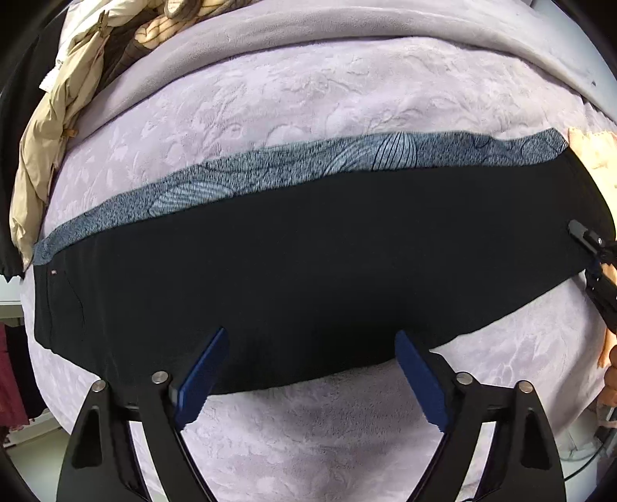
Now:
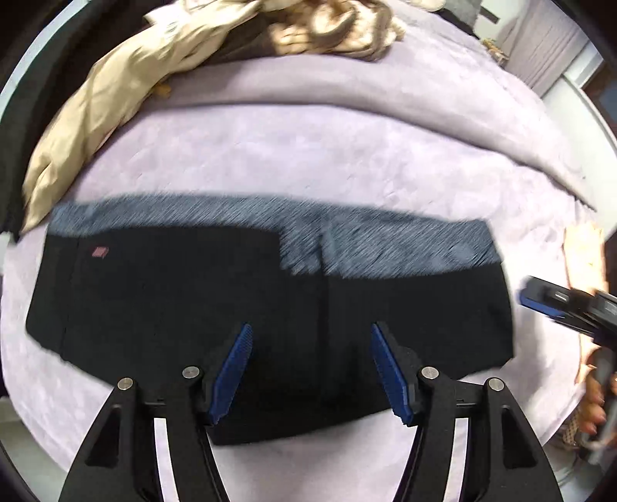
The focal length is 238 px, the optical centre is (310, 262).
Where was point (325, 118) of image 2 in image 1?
[174, 92]
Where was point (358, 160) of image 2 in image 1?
[193, 121]
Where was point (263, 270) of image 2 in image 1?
[114, 260]
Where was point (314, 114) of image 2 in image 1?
[166, 93]
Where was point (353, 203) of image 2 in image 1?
[178, 171]
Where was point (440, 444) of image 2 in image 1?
on the gripper
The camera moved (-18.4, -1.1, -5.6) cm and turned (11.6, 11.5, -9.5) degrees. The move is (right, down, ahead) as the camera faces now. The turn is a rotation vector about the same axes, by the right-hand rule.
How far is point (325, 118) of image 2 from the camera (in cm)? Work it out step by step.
Same point in image 1: (174, 92)
Lens distortion: too large to triangulate
Depth by eye: about 25.3 cm
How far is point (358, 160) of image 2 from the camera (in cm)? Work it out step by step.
Same point in image 1: (193, 121)
Lens distortion: too large to triangulate
Depth by eye: about 24.1 cm
